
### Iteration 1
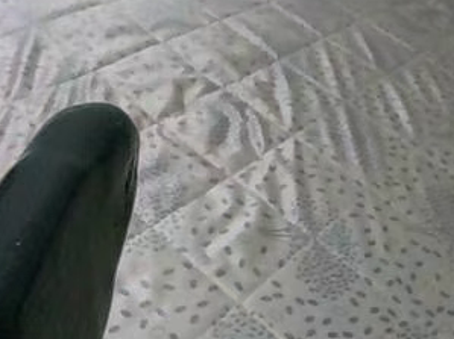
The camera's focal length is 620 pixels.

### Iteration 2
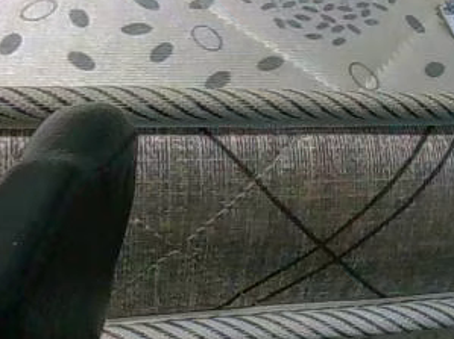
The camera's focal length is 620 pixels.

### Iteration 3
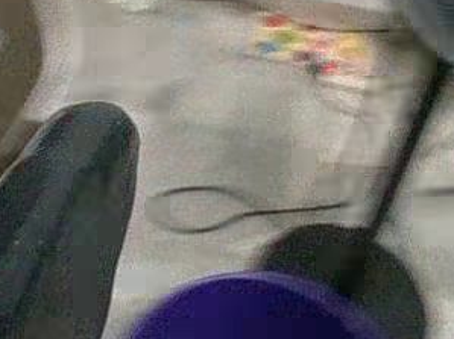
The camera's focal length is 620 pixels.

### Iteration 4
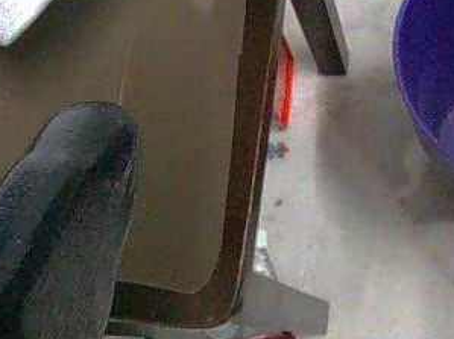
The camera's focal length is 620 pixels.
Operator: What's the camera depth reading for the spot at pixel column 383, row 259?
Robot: approximately 78.7 cm
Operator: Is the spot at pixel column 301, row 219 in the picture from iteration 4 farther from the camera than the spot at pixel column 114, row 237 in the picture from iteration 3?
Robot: yes
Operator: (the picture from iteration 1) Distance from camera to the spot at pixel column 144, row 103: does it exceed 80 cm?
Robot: no
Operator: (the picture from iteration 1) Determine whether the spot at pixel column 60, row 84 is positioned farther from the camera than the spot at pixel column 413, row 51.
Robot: no
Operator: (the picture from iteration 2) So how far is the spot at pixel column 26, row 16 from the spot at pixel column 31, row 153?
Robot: approximately 11.4 cm
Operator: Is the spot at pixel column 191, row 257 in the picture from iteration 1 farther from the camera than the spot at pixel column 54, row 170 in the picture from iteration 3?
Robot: yes
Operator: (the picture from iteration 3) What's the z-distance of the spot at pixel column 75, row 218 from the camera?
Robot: approximately 7.2 cm
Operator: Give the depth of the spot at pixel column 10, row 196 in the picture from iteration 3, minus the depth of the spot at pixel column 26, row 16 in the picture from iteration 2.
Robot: -11.2 cm
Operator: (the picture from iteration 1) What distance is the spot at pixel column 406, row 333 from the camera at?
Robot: approximately 51.2 cm
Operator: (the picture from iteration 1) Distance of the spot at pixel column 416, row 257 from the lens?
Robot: approximately 57.0 cm
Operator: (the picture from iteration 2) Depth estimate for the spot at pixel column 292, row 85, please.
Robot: approximately 18.1 cm
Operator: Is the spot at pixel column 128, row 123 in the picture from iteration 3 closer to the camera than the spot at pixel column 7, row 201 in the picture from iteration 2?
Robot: no
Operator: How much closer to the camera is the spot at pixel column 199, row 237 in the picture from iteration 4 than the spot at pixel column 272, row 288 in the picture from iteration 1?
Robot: 25.2 cm
